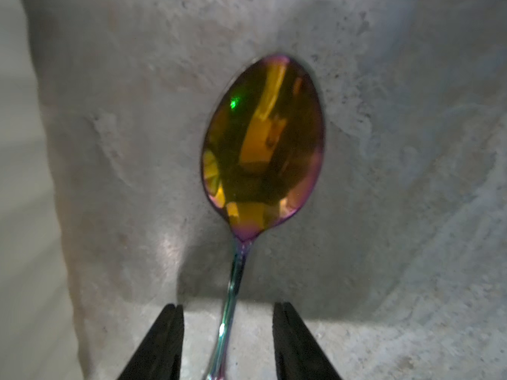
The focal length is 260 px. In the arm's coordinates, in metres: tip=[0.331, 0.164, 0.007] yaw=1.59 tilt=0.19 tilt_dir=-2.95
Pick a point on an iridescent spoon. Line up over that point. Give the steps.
Iridescent spoon: at (263, 140)
Going straight down, the gripper lands at: (221, 309)
Error right in the image ~ 0.013 m
Error up in the image ~ 0.062 m
Image right, in the arm's axes = (cos(yaw), sin(yaw)) = (cos(1.59), sin(1.59)) = (-0.019, 1.000)
Image up, in the arm's axes = (-sin(yaw), cos(yaw)) = (-1.000, -0.019)
Move = error right * image right + error up * image up = 0.013 * (-0.019, 1.000) + 0.062 * (-1.000, -0.019) = (-0.062, 0.012) m
New position = tip + move = (0.331, 0.164) + (-0.062, 0.012) = (0.269, 0.176) m
Distance to move = sqrt((-0.062)**2 + 0.012**2) = 0.063 m
Lined up already (within 0.02 m)? 0.063 >= 0.02, so no
